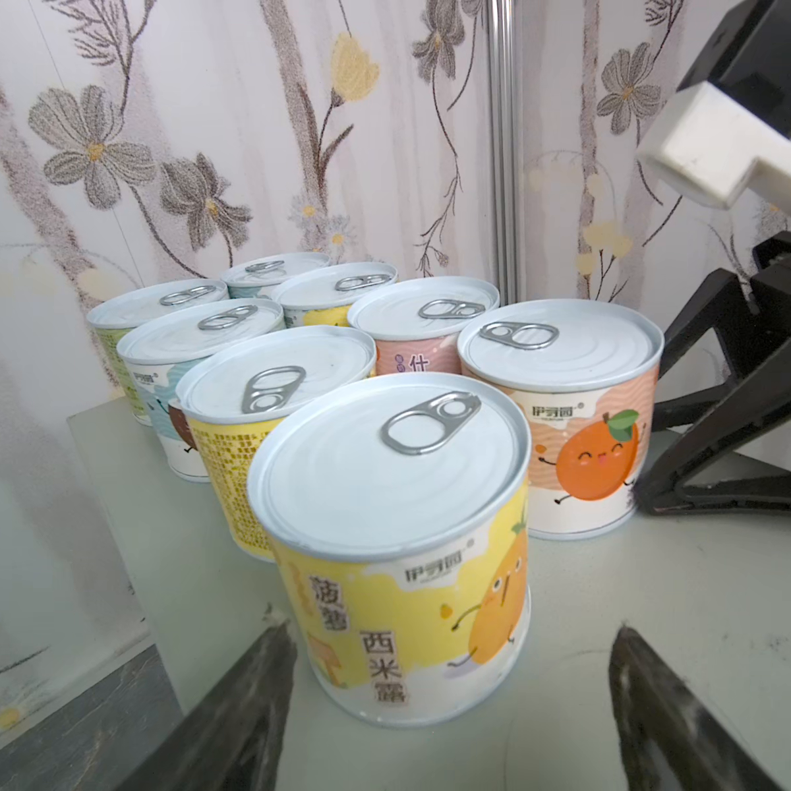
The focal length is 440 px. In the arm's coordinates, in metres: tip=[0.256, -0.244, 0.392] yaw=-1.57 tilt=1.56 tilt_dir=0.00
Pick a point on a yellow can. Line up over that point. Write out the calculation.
Yellow can: pixel (389, 480)
Spot straight below the gripper: (458, 749)
Error right in the image ≈ -0.012 m
Error up in the image ≈ 0.028 m
Image right, in the arm's axes = (cos(yaw), sin(yaw)) = (cos(-1.57), sin(-1.57)) = (0.001, -1.000)
Image up, in the arm's axes = (-sin(yaw), cos(yaw)) = (1.000, 0.001)
Move = error right × image right + error up × image up = -0.012 × (0.001, -1.000) + 0.028 × (1.000, 0.001) = (0.028, 0.012) m
New position = tip + move = (0.256, -0.244) + (0.028, 0.012) = (0.284, -0.232) m
Distance to move = √(0.028² + 0.012²) = 0.030 m
Lined up before the move (within 0.02 m)? 0.030 ≥ 0.02, so no
